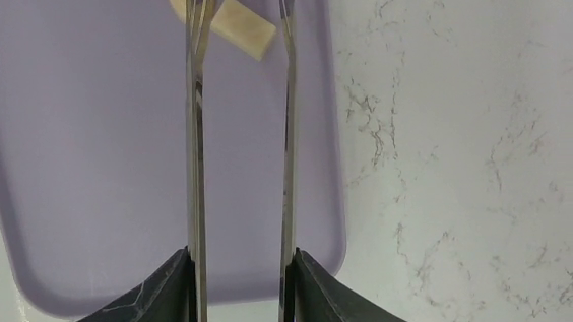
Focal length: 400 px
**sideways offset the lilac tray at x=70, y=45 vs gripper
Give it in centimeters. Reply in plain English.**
Laterally, the lilac tray at x=70, y=45 lies away from the gripper tips by 10.4 cm left.

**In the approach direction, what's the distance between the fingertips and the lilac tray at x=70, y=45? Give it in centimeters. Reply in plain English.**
Counting only the direction the gripper points, the lilac tray at x=70, y=45 is ahead of the jaw tips by 15.0 cm.

